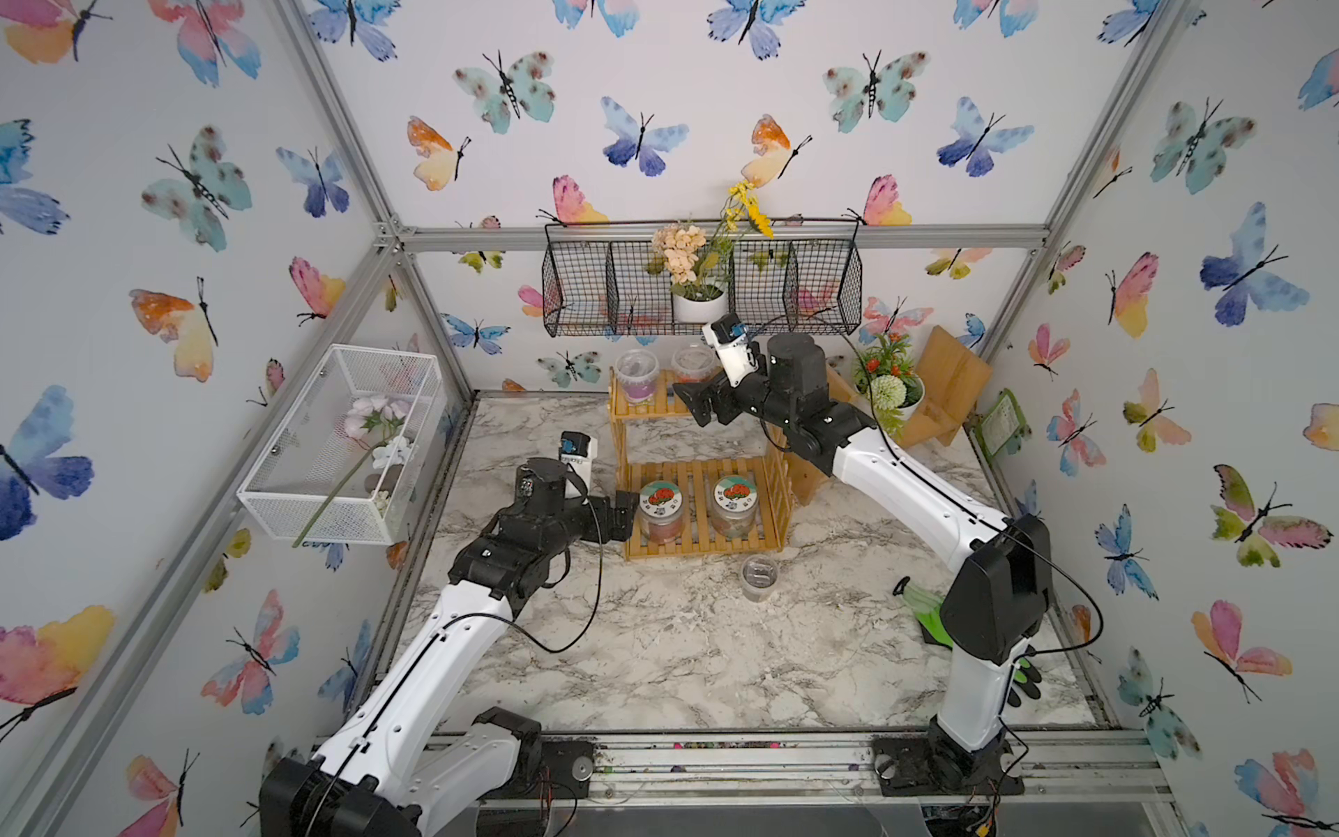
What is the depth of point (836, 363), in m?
1.182
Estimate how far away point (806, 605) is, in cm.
91.2
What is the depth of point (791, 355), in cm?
62.0
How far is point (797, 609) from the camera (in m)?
0.908
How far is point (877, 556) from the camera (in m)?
0.973
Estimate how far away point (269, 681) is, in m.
0.704
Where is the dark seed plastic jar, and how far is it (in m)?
(759, 573), 0.888 m
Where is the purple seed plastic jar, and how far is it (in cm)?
(637, 370), 79.9 cm
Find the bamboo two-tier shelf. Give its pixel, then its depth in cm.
(731, 505), 91.8 cm
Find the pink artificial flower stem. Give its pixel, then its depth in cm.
(376, 420), 75.9 cm
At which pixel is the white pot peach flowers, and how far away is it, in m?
(698, 266), 0.878 m
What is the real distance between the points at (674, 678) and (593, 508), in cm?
34.0
